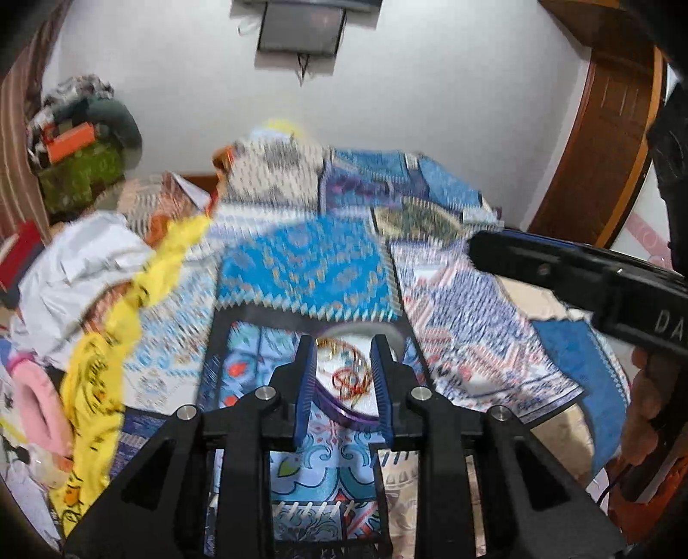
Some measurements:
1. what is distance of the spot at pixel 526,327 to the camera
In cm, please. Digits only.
26.9
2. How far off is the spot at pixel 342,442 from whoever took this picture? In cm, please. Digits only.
18.2
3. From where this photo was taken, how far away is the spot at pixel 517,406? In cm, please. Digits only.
17.9
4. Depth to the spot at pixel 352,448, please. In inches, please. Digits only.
7.0
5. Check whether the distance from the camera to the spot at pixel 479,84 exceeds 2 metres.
no
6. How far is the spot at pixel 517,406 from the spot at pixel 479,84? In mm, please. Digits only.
1783
